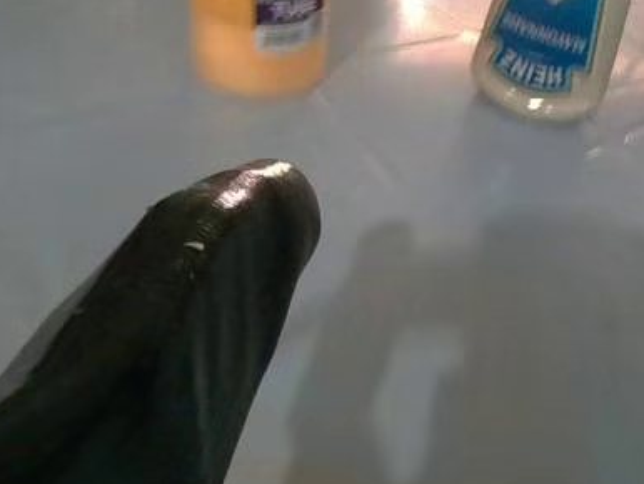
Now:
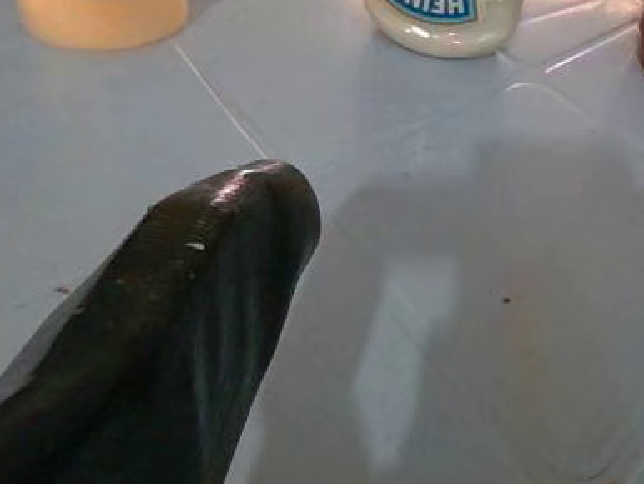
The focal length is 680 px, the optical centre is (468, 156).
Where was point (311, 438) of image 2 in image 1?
[464, 417]
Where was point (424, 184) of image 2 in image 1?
[531, 226]
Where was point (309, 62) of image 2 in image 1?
[425, 117]
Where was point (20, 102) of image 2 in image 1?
[199, 134]
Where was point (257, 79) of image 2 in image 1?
[384, 128]
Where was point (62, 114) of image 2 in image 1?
[233, 146]
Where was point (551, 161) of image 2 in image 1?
[634, 215]
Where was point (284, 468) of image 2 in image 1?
[446, 437]
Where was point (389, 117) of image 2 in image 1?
[497, 168]
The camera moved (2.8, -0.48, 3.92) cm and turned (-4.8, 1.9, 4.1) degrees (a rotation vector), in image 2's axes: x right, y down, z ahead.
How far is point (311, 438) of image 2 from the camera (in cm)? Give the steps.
Match in image 1: (464, 417)
Lens distortion: small
Corrected for the turn = (464, 417) rotated by (4.8, -1.9, -4.1) degrees = (458, 354)
Shift in x = 458 - 311 = 147 px
Pixels from centre = 458 - 468 = -10 px
Depth = (focal length * move right - pixels from centre * move ahead) / shift = (680 * 2.8 - (-10) * 3.92) / 147 = (1904 - (-39.2)) / 147 = 1943.2 / 147 = 13.2 cm
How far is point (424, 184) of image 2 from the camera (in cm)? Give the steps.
Match in image 1: (531, 226)
Lens distortion: small
Corrected for the turn = (531, 226) rotated by (4.8, -1.9, -4.1) degrees = (511, 165)
Shift in x = 511 - 424 = 87 px
Pixels from centre = 511 - 468 = 43 px
Depth = (focal length * move right - pixels from centre * move ahead) / shift = (680 * 2.8 - 43 * 3.92) / 87 = (1904 - 168.56) / 87 = 1735.44 / 87 = 19.9 cm
